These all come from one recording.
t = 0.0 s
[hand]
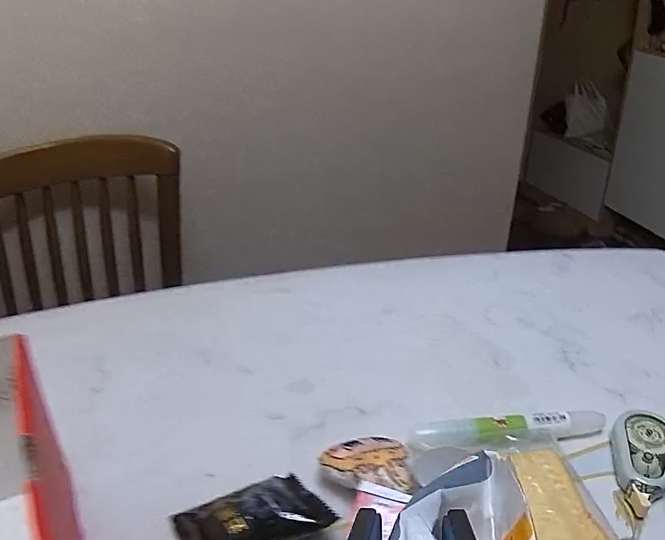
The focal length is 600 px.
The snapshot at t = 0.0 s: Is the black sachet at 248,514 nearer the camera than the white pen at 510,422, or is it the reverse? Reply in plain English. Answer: the black sachet
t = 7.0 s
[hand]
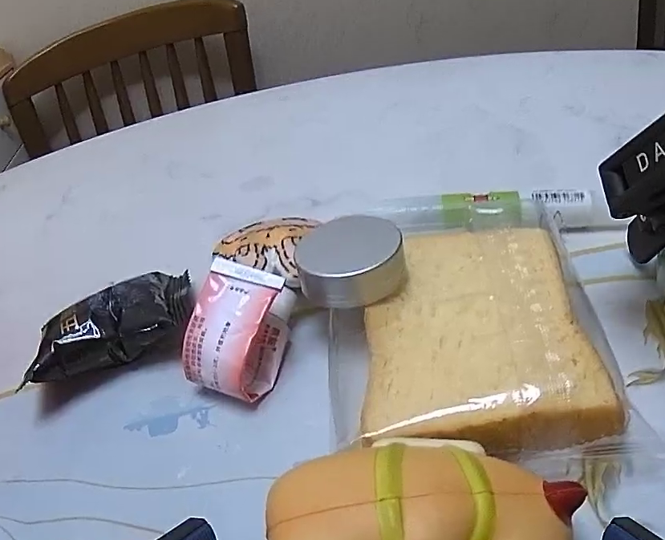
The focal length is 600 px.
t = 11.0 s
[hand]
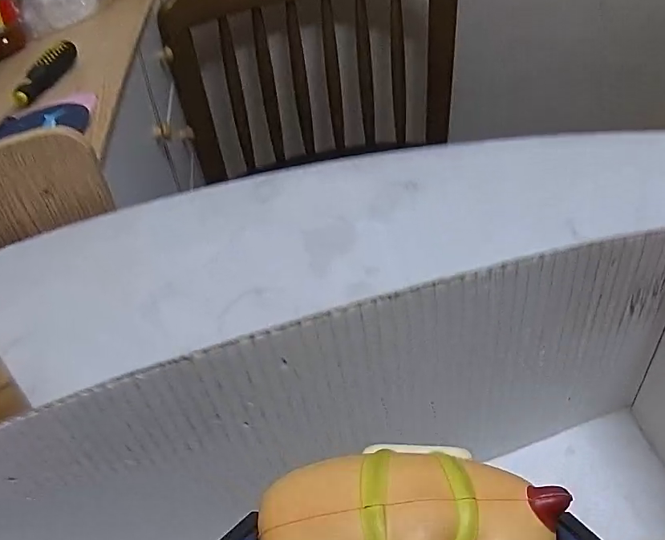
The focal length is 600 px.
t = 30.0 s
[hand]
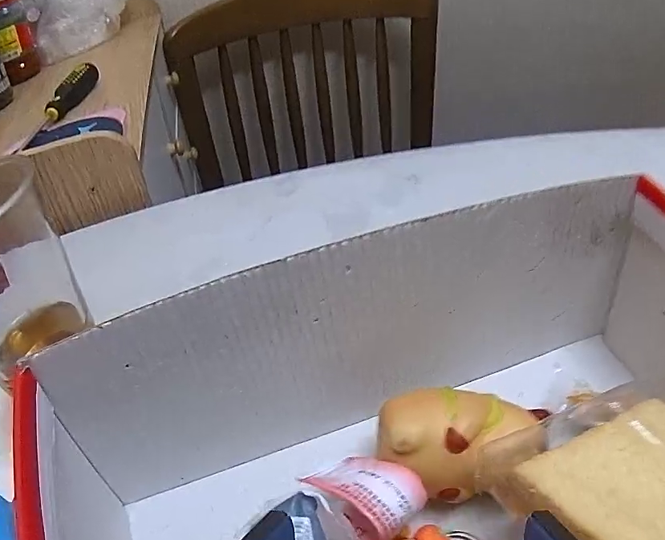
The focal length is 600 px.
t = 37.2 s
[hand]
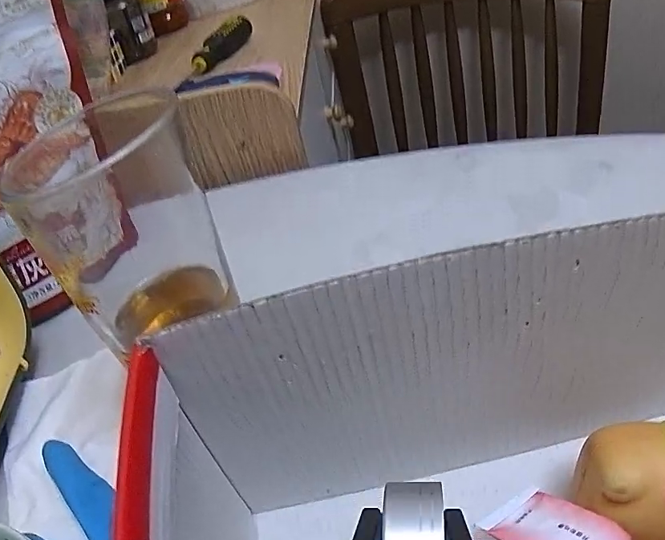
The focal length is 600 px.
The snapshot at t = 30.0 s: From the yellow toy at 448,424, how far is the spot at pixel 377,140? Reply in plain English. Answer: My estimate is 0.943 meters.
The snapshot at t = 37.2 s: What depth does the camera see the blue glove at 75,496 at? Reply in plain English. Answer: 0.248 meters or so.
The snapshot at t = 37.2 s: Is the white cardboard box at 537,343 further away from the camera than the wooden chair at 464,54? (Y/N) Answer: N.
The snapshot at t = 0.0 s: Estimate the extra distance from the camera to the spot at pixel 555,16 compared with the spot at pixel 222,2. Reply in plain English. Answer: Approximately 1.869 meters.
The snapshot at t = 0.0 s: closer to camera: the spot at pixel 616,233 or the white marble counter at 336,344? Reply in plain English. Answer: That's the white marble counter at 336,344.
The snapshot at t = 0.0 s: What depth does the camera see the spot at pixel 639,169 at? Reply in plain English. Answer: The camera is 2.433 meters from the spot at pixel 639,169.
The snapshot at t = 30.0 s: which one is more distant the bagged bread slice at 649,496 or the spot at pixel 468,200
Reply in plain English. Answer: Probably the spot at pixel 468,200.
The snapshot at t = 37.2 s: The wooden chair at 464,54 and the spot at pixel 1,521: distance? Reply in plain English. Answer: Straight line: 0.940 meters.
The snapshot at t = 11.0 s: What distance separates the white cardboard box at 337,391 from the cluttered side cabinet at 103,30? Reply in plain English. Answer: Roughly 0.684 meters in a straight line.
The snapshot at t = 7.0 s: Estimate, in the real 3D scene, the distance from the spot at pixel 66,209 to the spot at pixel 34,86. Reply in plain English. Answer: Around 0.728 meters.
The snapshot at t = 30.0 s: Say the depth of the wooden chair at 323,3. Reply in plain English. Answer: 0.933 meters, roughly.
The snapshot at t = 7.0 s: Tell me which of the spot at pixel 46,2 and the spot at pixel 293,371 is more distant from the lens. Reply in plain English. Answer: The farther one is the spot at pixel 46,2.
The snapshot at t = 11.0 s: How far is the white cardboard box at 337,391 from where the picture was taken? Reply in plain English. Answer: Close to 0.178 meters.
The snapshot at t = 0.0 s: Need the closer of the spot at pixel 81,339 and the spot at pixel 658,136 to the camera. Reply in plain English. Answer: The spot at pixel 81,339 is the nearer one.
